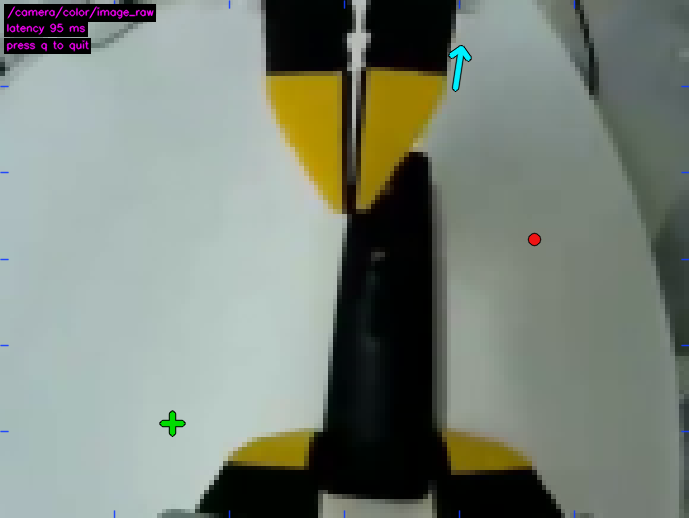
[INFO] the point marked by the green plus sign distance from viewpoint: 13.8 cm.
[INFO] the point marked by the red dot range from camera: 15.9 cm.
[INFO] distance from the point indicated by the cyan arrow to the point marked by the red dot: 18.5 cm.
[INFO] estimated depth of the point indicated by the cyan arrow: 25.3 cm.
